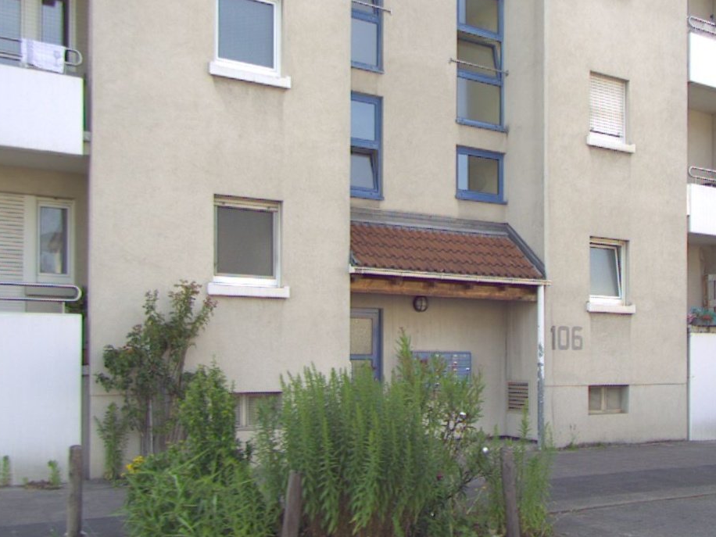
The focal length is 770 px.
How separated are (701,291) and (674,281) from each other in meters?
2.42

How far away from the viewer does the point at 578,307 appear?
13.1m

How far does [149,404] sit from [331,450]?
5.22 m

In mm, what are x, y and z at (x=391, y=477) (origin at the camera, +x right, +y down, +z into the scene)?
(217, 1295, 4868)

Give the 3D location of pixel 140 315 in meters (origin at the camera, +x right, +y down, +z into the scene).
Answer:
(-2.63, 0.55, 9.40)

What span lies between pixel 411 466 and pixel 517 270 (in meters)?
7.91

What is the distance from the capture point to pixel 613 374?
13377 mm

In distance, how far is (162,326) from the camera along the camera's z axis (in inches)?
377

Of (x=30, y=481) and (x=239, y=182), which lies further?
(x=239, y=182)

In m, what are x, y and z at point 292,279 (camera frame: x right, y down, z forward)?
(-0.89, 0.15, 10.62)

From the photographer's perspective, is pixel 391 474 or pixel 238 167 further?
pixel 238 167

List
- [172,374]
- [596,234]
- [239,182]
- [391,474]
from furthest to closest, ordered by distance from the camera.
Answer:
[596,234] → [239,182] → [172,374] → [391,474]

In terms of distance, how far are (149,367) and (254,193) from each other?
105 inches

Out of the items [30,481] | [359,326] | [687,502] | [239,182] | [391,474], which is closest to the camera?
[391,474]

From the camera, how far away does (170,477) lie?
16.8 feet

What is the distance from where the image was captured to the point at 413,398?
5.24 m

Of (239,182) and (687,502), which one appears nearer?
(687,502)

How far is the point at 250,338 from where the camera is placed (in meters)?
10.3

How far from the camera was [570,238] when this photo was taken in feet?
43.1

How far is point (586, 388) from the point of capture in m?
13.3

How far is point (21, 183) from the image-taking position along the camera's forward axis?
10298mm

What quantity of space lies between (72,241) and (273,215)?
2693 mm

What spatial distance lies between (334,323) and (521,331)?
3811mm
